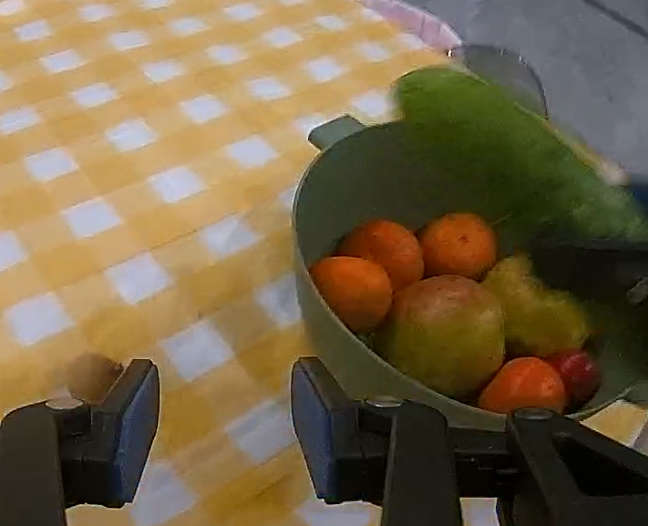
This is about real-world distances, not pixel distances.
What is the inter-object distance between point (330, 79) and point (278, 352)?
10.70 inches

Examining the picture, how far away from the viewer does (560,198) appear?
0.599 feet

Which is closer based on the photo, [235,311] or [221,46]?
[235,311]

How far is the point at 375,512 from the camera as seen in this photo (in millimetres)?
305

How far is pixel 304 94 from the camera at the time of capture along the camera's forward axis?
523 millimetres

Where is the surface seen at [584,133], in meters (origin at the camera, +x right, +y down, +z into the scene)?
(0.579, -0.271, 1.401)

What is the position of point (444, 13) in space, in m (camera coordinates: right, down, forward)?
(0.324, -0.634, 1.658)

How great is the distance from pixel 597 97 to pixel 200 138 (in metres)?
1.342

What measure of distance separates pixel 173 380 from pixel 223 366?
28 millimetres

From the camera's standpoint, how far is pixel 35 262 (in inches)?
14.11

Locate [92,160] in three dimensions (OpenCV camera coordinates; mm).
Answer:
(-151, -66, 424)

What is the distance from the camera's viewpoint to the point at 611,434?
359mm

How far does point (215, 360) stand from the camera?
345mm

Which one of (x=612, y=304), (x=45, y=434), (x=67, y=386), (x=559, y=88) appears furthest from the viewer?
(x=559, y=88)

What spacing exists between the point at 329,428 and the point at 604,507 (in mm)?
54

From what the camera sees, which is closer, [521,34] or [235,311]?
[235,311]

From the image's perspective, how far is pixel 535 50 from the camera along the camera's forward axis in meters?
1.625

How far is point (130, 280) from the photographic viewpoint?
14.42 inches

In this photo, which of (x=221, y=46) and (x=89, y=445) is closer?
(x=89, y=445)

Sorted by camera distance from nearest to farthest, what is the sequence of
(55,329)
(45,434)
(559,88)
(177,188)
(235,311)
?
(45,434)
(55,329)
(235,311)
(177,188)
(559,88)

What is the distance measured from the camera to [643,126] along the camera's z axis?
1.490 m

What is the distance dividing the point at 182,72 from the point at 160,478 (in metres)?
0.333

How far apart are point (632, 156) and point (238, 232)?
1.241 m
